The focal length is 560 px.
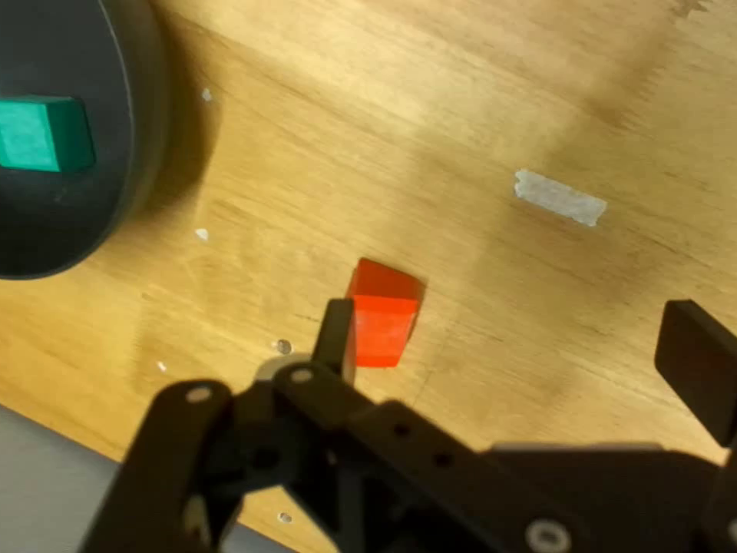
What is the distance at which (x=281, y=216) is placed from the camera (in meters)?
0.28

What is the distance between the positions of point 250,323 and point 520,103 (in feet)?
0.60

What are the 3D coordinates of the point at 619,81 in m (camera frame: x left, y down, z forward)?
(-0.099, -0.077, 0.216)

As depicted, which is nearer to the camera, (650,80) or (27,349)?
(650,80)

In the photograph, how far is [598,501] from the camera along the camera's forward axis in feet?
0.27

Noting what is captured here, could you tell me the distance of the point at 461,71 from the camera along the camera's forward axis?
0.23 m

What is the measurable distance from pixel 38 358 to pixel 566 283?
1.075 ft

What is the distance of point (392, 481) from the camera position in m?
0.09

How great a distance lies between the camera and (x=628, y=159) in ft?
0.74

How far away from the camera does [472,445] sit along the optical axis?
12.04 inches

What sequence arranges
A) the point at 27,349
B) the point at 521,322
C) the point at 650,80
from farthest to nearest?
the point at 27,349 > the point at 521,322 > the point at 650,80

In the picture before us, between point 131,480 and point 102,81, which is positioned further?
point 102,81

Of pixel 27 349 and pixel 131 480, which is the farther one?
pixel 27 349

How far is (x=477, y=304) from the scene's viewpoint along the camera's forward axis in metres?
0.27

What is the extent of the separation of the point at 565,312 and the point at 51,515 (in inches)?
12.94

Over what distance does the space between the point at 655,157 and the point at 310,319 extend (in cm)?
18.3

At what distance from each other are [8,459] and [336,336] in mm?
346

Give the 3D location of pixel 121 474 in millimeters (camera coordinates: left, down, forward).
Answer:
(37, 30, 89)

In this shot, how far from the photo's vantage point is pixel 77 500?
1.217ft

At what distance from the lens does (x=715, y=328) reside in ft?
0.43

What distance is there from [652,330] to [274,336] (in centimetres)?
19.4

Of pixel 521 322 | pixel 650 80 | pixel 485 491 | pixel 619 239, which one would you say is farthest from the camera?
pixel 521 322

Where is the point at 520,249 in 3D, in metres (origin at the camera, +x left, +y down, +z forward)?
(-0.070, -0.013, 0.255)
